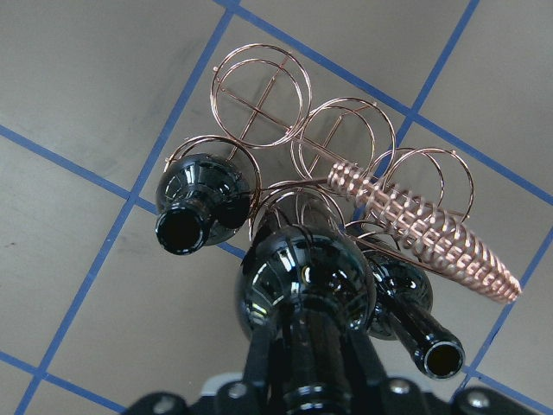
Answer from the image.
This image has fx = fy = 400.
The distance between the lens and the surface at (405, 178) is 47.4 centimeters.
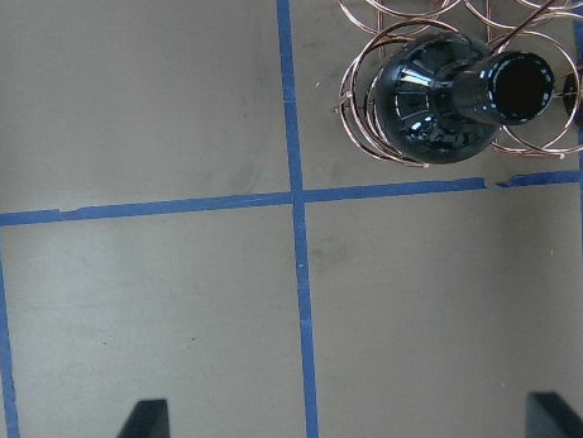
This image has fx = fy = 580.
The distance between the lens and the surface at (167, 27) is 45.6 centimeters.
